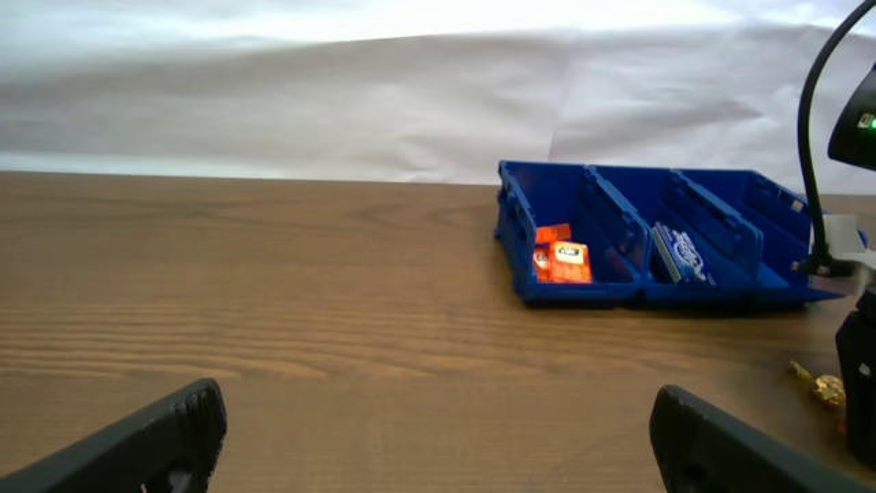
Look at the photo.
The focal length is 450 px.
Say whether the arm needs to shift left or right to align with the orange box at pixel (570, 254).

right

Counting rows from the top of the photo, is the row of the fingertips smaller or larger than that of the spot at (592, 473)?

smaller

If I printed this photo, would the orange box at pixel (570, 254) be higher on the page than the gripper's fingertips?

yes

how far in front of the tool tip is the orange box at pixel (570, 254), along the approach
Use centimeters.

about 30.5 centimeters

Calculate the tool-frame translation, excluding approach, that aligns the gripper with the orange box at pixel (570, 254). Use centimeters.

right: 11.2 centimeters, down: 11.6 centimeters

